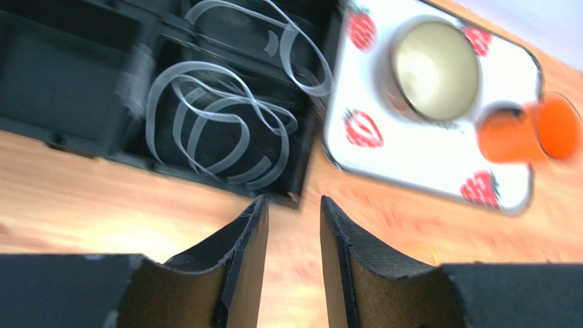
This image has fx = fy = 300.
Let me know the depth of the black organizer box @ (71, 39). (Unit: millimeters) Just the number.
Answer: 287
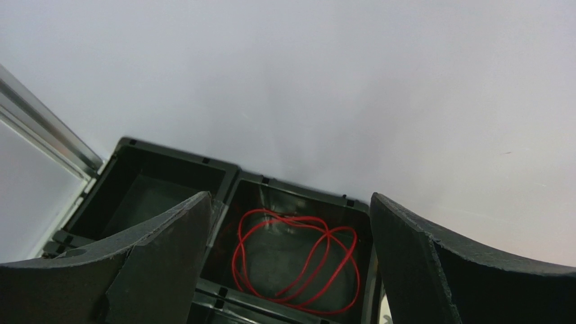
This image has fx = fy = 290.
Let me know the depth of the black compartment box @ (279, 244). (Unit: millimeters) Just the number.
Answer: 346
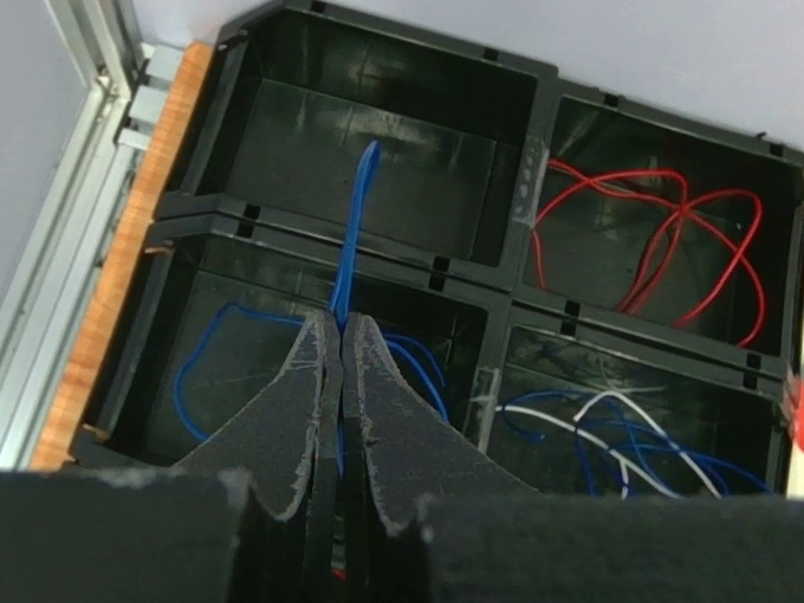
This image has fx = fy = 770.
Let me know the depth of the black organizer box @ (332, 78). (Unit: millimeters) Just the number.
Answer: 435
